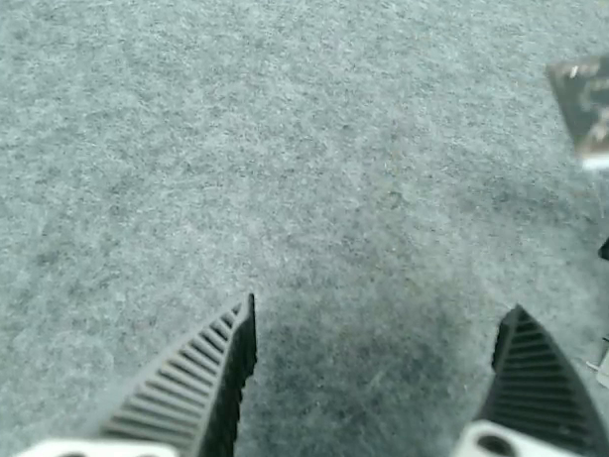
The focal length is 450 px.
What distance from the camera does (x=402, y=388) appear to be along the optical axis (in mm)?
162

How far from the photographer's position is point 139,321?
15.2cm

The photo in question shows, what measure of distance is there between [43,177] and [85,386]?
7.5cm

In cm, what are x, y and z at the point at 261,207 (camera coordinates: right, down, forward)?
(-1.7, -0.8, 17.4)

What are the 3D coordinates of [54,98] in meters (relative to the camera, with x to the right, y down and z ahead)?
(-0.097, -0.050, 0.173)

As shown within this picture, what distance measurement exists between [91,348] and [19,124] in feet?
0.292

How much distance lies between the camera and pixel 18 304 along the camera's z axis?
0.147 m

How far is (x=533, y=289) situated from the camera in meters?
0.185

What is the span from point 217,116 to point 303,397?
114mm

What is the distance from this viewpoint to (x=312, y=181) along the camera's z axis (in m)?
0.181

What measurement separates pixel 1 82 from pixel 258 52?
10.3 cm

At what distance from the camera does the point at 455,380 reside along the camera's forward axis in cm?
16.4

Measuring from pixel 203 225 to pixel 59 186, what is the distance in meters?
0.053

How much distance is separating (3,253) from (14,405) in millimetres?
50

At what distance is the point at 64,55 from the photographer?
0.592ft

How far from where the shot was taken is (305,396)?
15.4 centimetres

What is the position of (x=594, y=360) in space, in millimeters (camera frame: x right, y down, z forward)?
(114, 52, 180)

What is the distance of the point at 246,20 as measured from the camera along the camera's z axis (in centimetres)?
20.7
